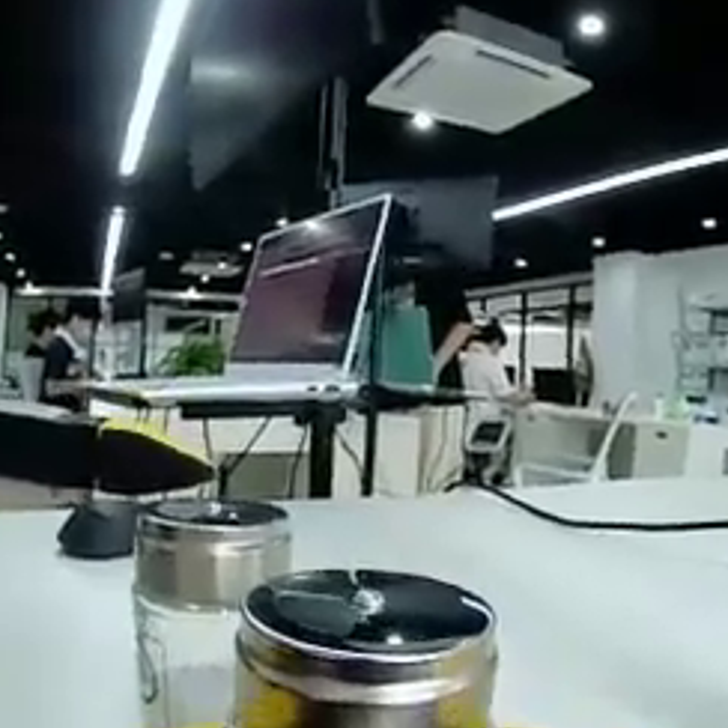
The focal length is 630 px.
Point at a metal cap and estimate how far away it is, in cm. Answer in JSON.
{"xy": [362, 678], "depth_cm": 8.6}
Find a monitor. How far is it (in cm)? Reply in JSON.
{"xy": [311, 275], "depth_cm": 82.3}
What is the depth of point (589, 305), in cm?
526.5
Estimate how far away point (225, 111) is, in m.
0.88
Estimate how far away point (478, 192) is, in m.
1.96
